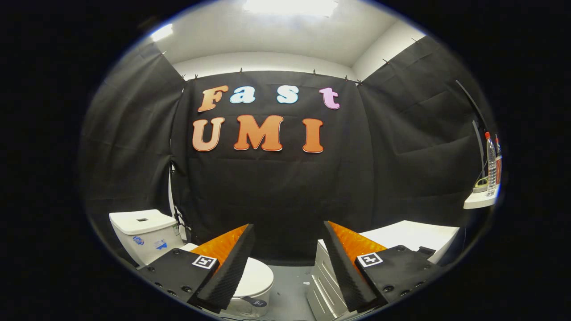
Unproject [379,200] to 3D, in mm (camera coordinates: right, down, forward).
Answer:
(908, 443, 1197)

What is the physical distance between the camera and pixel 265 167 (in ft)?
4.245

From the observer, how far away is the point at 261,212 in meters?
1.281

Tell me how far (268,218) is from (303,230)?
1.257 ft

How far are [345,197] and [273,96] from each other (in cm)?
138.8

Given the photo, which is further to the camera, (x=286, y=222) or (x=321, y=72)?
(x=321, y=72)

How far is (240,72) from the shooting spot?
137.1 centimetres

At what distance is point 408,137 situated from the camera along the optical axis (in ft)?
2.893

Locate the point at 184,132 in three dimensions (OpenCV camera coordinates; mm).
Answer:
(-1198, -395, 1284)

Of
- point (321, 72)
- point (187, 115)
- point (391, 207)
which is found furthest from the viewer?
point (321, 72)

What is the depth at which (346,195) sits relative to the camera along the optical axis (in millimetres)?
1296

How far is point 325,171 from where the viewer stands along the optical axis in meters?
1.311

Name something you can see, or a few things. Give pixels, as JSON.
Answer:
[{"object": "toilet", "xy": [147, 238]}]

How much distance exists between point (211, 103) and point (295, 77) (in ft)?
3.376

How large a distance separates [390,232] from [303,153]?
1.030m

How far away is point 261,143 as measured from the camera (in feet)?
4.258

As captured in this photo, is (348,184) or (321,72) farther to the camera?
(321,72)

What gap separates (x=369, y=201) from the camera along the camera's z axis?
127.0cm
